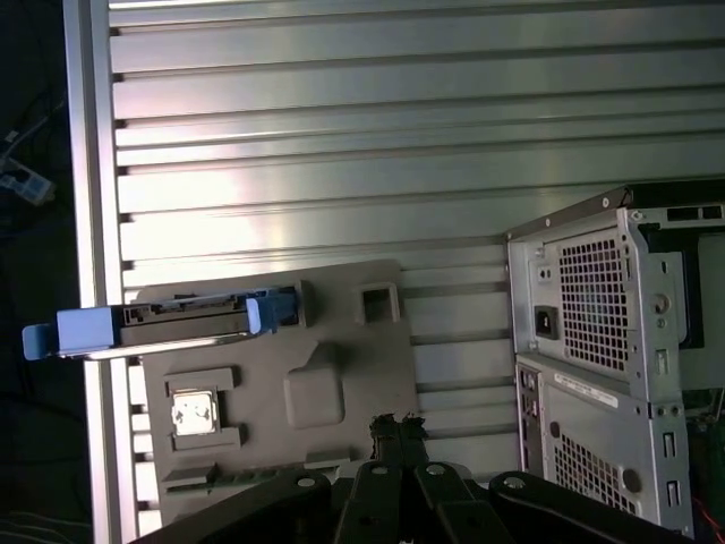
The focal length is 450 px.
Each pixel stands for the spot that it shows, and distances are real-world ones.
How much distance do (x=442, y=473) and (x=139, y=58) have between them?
16.00 inches

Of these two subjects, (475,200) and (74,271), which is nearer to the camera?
(475,200)

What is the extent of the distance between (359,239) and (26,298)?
3.836 ft

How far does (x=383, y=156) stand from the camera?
14.84 inches

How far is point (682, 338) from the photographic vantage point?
207mm

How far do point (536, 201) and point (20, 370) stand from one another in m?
1.323

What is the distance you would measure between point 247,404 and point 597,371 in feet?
0.844

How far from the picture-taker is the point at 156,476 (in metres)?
0.359

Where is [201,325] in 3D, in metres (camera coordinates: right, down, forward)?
(-0.078, 0.024, 0.217)

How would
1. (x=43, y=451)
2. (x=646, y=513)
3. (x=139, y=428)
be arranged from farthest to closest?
(x=43, y=451) > (x=139, y=428) > (x=646, y=513)

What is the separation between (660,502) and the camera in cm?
20.2

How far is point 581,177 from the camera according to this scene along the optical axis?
0.381 m

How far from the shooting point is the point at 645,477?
0.209 meters

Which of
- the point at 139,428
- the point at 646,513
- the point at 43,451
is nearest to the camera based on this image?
the point at 646,513

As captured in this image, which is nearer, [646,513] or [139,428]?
[646,513]

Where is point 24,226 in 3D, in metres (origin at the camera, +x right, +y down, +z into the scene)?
(-0.881, -0.133, 1.155)

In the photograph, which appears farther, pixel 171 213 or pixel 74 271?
pixel 74 271

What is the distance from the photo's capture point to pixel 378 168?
377 millimetres

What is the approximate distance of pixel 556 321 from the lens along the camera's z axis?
0.320 metres

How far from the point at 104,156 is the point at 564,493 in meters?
0.404

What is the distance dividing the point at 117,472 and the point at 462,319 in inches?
12.36

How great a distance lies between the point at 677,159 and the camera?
0.383 meters

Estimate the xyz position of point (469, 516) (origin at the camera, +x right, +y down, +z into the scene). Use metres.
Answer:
(0.022, 0.048, 0.089)
